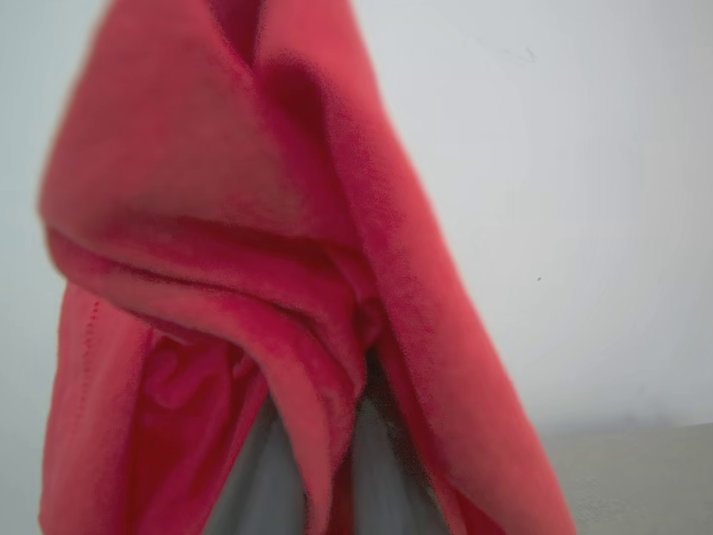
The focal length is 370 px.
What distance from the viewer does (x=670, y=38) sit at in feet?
1.656

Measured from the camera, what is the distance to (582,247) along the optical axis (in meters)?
0.557

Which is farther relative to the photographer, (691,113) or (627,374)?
(627,374)

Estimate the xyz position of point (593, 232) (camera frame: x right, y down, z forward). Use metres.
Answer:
(0.353, -0.052, 0.556)

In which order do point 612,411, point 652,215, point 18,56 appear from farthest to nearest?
point 612,411 > point 652,215 > point 18,56

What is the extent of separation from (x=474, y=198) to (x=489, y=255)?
85 millimetres

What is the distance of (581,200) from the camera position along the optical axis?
1.763ft

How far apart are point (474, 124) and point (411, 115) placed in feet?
0.280

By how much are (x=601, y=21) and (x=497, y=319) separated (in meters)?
0.409

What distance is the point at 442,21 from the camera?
42.9 centimetres

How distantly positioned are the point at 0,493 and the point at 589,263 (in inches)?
35.91

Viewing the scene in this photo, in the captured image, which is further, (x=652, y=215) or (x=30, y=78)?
(x=652, y=215)

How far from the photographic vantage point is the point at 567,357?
1.981 ft

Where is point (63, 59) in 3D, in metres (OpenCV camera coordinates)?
(-0.294, -0.210, 0.348)

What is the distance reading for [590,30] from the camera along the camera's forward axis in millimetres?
475

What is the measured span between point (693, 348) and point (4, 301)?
43.21 inches

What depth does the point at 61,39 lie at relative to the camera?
0.344 m

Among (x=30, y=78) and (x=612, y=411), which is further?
(x=612, y=411)

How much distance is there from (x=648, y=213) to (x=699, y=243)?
14.1 cm

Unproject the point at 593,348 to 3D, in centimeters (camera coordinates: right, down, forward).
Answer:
(40.2, 13.8, 61.5)

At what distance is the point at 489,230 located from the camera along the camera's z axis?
512 mm

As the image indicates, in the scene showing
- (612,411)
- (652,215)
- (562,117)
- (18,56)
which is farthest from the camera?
(612,411)

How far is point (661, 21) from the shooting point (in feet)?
1.622
